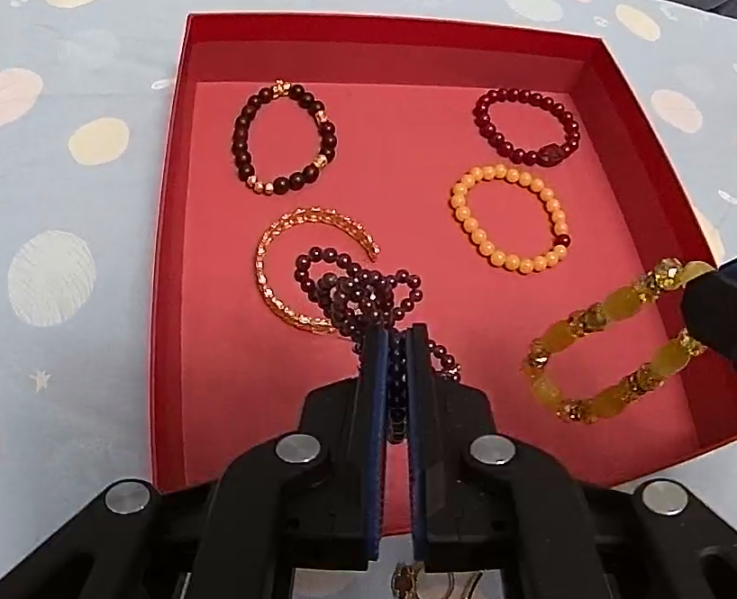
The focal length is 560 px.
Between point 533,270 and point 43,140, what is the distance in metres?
0.267

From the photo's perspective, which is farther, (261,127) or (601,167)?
(601,167)

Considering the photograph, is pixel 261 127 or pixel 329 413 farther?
pixel 261 127

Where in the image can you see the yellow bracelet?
[603, 350]

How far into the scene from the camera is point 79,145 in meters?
0.257

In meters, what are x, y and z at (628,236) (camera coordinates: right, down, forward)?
(0.145, -0.031, 0.284)

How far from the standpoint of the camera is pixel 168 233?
0.204 meters

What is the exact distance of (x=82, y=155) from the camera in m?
0.255

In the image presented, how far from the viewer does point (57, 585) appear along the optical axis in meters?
0.058

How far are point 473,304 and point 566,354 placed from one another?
0.051 m

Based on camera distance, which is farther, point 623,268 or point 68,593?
point 623,268

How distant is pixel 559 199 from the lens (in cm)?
28.8

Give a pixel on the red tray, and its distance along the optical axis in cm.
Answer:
(395,31), 27.0 cm

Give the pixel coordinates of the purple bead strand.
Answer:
(359,292)

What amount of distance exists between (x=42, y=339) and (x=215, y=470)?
0.096 meters

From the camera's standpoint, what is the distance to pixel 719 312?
0.119 meters

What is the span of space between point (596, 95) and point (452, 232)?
0.437ft

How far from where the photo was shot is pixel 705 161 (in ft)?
1.073

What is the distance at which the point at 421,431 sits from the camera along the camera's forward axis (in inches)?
3.54

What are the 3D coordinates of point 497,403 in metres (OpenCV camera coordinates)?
(0.055, 0.047, 0.236)
